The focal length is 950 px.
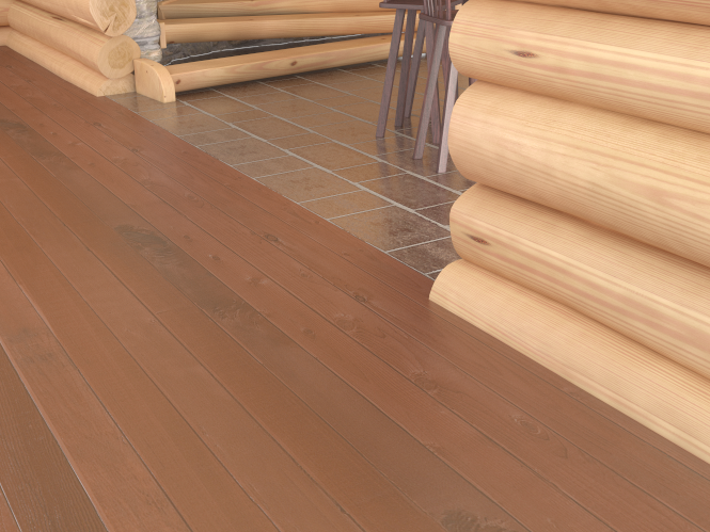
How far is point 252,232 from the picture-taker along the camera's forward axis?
4560 millimetres

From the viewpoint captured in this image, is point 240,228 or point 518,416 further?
point 240,228

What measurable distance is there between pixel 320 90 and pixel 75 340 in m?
4.42

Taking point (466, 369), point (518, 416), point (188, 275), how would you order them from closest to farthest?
point (518, 416) → point (466, 369) → point (188, 275)

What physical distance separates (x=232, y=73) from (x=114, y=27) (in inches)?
38.7

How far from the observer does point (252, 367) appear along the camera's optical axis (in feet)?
10.9

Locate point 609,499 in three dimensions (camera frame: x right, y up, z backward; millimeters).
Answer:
(691, -638, -2659)

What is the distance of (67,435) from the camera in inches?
115

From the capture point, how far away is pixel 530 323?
344cm

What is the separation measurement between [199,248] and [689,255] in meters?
2.27

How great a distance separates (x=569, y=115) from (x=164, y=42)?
5.25m

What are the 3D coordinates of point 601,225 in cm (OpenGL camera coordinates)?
(85, 14, -333)

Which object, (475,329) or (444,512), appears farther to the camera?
(475,329)

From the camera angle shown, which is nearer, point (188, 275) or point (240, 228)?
point (188, 275)

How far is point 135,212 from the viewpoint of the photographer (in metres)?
4.84

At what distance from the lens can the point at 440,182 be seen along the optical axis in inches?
208

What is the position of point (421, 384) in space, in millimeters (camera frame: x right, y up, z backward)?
(221, -399, -3228)

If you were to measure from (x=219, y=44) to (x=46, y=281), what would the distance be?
5.68 m

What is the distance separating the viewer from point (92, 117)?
22.1 feet

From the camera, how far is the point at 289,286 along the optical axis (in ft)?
13.0

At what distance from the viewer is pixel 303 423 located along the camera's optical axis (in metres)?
2.99

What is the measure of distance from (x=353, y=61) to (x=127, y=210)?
12.8ft

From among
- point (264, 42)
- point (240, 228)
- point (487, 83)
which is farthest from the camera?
point (264, 42)
